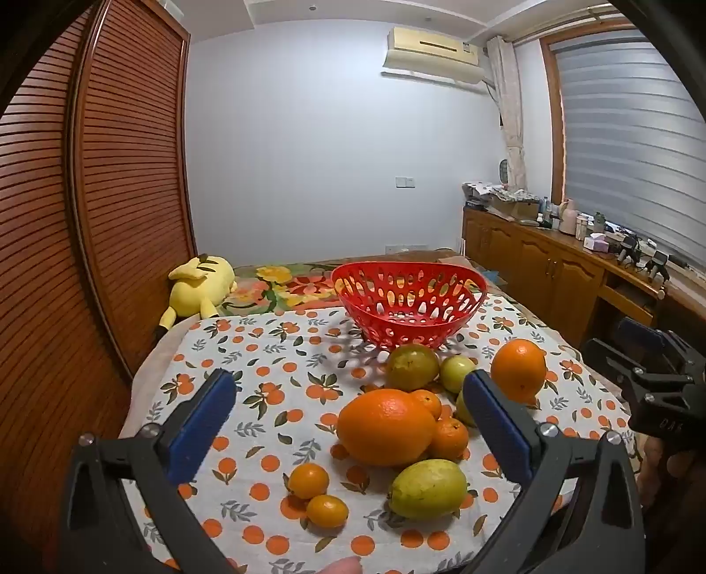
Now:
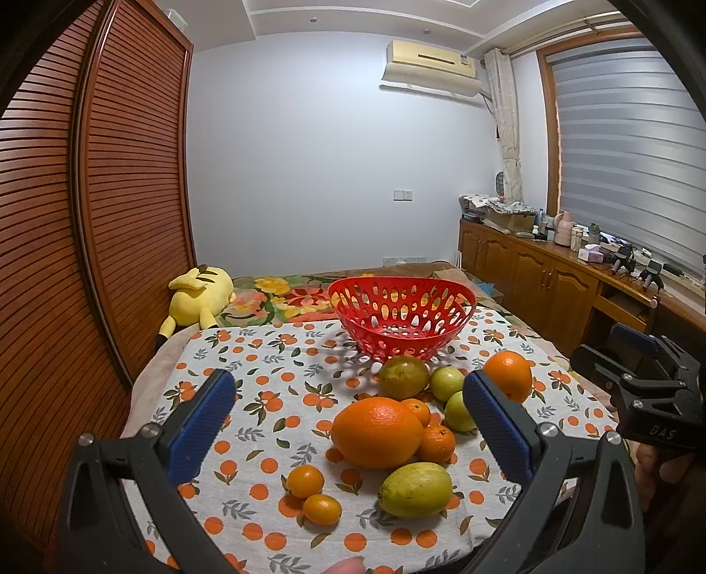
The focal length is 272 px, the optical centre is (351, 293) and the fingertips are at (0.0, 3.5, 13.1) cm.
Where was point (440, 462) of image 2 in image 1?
[453, 458]
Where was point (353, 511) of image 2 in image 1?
[360, 512]
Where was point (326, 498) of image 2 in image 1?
[331, 499]
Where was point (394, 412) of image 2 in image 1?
[403, 405]
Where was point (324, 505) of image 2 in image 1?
[329, 507]
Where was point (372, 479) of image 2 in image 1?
[379, 478]
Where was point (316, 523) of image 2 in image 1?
[320, 525]
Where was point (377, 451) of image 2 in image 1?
[384, 447]
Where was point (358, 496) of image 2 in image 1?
[365, 496]
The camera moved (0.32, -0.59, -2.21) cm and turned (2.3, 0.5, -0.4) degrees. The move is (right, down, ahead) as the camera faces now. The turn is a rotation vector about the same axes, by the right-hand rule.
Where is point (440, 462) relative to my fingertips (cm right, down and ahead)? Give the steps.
In image 1: (453, 458)
Lens distortion: too large to triangulate
Estimated depth ~ 23.8 cm
Right of the camera ~ 9.6 cm
Down from the camera ~ 18.0 cm
Offset = (right, down, depth) - fingertips = (9.6, 18.0, 23.8) - (0.0, 3.5, 13.1) = (9.6, 14.5, 10.7) cm
Between the fingers? no
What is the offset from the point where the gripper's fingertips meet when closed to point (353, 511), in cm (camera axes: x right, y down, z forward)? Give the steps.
In image 1: (360, 512)
Lens distortion: too large to triangulate
Estimated depth ~ 20.3 cm
Right of the camera ~ 0.3 cm
Down from the camera ~ 21.4 cm
Offset = (right, down, depth) - fingertips = (0.3, 21.4, 20.3) - (0.0, 3.5, 13.1) = (0.3, 17.9, 7.2) cm
Between the fingers? no
